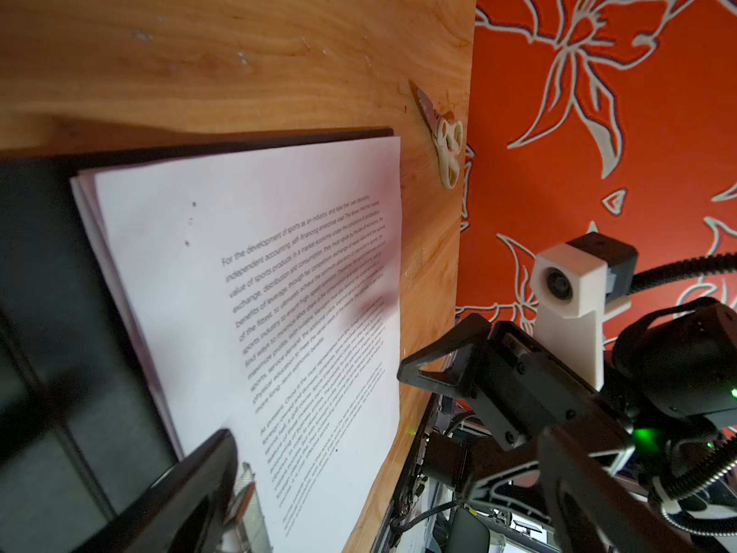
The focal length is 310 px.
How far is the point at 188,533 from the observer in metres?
0.073

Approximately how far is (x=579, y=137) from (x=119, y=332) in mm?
649

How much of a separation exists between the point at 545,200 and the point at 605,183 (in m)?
0.095

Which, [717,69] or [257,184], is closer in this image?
[257,184]

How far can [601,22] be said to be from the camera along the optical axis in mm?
438

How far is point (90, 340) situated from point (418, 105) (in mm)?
283

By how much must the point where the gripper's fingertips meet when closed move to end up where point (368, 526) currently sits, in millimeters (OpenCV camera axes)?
(-3, 201, 242)

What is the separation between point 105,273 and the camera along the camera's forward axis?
0.087 meters

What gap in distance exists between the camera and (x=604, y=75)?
1.516 ft

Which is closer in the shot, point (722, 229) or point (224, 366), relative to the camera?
point (224, 366)

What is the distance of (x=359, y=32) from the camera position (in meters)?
0.175

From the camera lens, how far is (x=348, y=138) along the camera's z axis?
0.185 metres

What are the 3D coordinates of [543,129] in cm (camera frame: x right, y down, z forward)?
(31.1, -24.3, 52.5)

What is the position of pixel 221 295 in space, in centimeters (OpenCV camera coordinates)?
(-5.6, 0.7, 12.2)

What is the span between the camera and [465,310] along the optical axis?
0.737m

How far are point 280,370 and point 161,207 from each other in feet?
0.309

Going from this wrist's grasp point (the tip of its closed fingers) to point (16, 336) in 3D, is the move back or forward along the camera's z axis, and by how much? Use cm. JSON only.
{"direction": "back", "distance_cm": 2.1}

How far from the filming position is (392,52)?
0.713ft

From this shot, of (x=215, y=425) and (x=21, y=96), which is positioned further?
(x=215, y=425)

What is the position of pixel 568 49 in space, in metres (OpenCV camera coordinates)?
(0.319, -0.338, 0.468)

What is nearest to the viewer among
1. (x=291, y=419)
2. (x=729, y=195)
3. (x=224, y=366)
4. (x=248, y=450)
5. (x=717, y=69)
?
(x=224, y=366)

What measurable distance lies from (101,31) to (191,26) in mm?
26

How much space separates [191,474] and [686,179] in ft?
2.328

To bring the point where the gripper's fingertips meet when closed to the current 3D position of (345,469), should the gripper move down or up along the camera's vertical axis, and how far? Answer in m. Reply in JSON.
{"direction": "down", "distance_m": 0.099}

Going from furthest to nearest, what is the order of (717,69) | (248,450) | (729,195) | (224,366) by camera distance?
(729,195) > (717,69) > (248,450) > (224,366)

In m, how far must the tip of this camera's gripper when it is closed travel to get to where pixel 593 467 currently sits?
0.056

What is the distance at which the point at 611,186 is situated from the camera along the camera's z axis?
518 mm
